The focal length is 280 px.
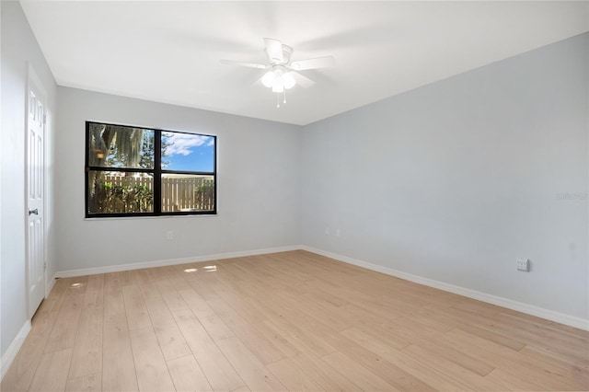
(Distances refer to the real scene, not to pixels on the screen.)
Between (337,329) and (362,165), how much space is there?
2.71m

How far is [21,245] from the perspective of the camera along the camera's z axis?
2105mm

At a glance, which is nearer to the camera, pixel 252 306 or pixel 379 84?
pixel 252 306

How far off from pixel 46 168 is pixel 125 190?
1.06 m

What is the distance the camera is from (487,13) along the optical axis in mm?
2084

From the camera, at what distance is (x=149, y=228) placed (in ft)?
13.5

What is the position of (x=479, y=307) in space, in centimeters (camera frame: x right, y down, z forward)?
(185, 111, 275)

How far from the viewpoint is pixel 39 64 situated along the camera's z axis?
2619mm

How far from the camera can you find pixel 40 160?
2.72m

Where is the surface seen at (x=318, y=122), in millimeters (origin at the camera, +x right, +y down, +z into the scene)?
(461, -1384, 5223)

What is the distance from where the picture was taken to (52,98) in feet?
10.8

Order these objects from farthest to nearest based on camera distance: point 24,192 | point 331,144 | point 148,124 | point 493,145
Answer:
point 331,144 → point 148,124 → point 493,145 → point 24,192

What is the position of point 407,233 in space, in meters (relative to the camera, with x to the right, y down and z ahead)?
(1.51, 0.50, 3.69)

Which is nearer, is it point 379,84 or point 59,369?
point 59,369

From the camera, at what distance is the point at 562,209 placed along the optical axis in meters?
2.46

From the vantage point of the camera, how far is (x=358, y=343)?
2080 millimetres

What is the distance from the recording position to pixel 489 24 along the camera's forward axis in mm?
2223

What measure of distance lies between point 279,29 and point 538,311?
344cm

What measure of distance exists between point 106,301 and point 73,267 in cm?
125

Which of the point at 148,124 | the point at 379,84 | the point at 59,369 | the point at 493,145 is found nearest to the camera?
the point at 59,369

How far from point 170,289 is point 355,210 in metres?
2.87

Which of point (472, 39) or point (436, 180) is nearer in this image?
point (472, 39)

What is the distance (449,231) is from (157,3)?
3568 mm
